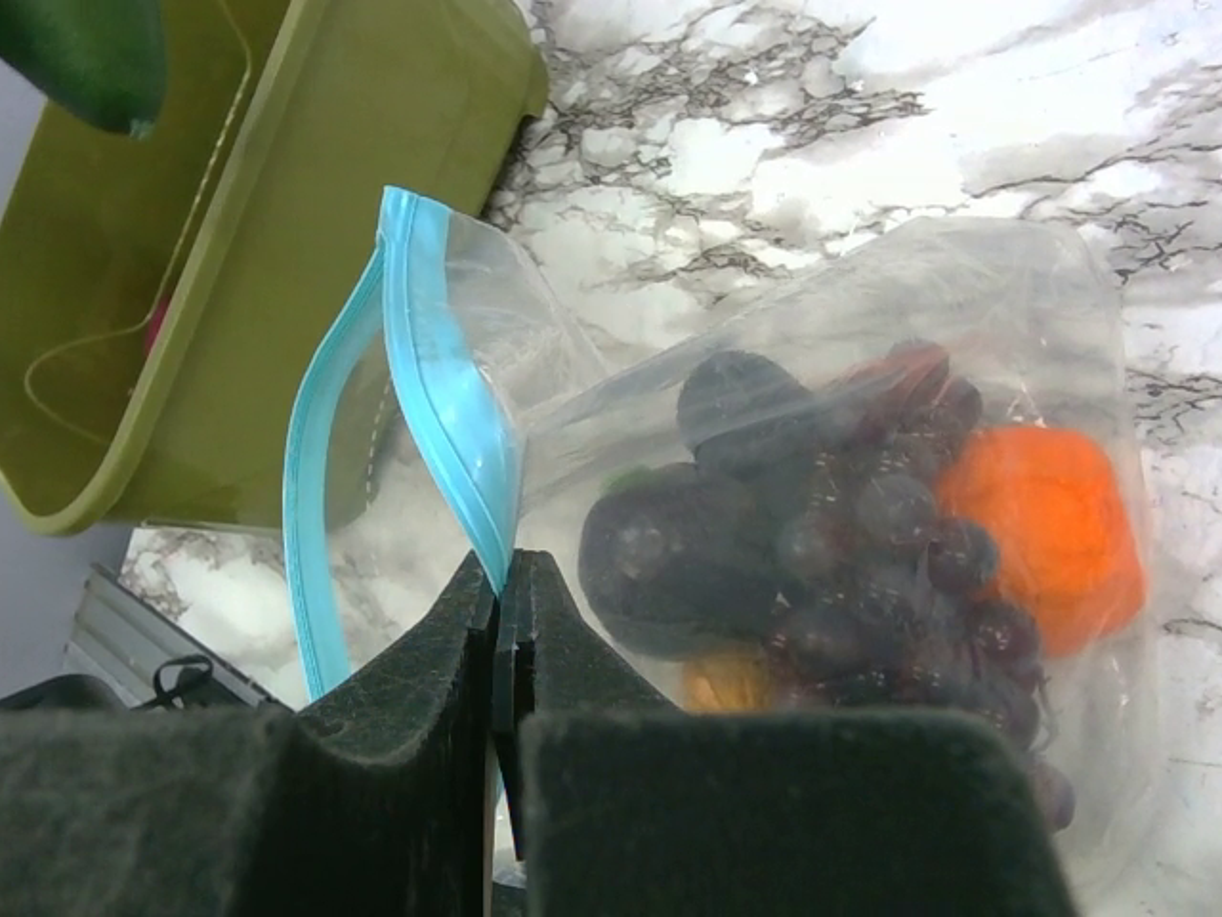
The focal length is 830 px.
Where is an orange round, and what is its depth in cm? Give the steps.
Pixel: (1028, 482)
Endpoints: (993, 428), (1111, 631)
Size in the image = sqrt((1111 - 993)^2 + (631 - 428)^2) = 235 px
Physical size: about 7.0 cm
Depth = focal length * physical size / size in the image = 830 * 7.0 / 235 = 24.7 cm
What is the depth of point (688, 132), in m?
0.416
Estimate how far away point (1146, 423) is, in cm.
27.5
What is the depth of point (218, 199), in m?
0.348
